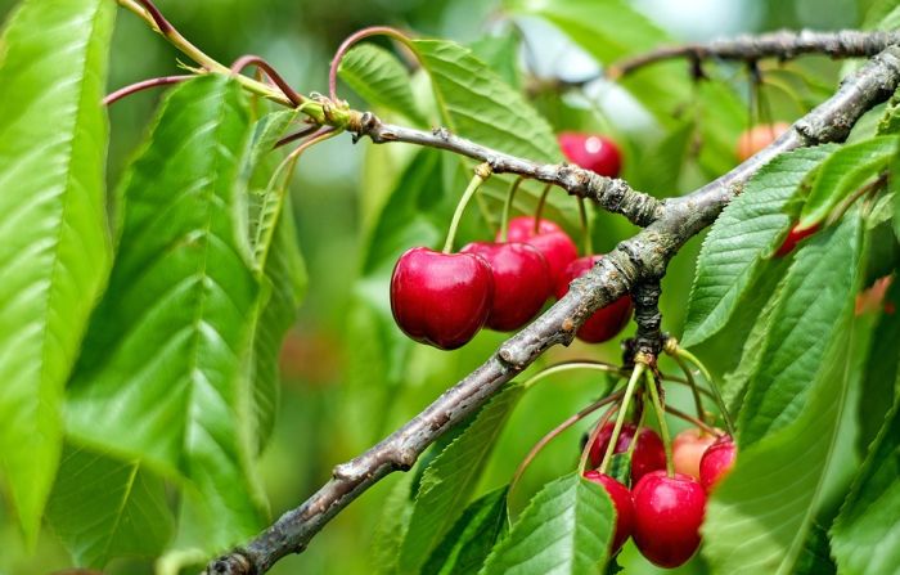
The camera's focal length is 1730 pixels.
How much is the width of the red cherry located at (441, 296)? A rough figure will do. 2 cm
